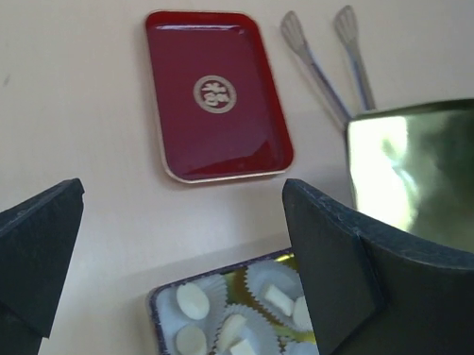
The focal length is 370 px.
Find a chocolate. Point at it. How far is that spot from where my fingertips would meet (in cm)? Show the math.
Where the fingertips would meet: at (182, 186), depth ≈ 14.9 cm
Chocolate: at (193, 299), depth ≈ 35.5 cm
Forward = object depth − fingertip depth = 35.5 − 14.9 = 20.6 cm
Right of the fingertips ≈ 0.2 cm
Down from the fingertips ≈ 13.2 cm
Distance = √(forward² + right² + down²) = √(20.6² + 0.2² + 13.2²) = 24.5 cm
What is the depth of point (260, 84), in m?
0.50
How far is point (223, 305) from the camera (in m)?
0.36
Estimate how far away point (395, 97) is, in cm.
56.0
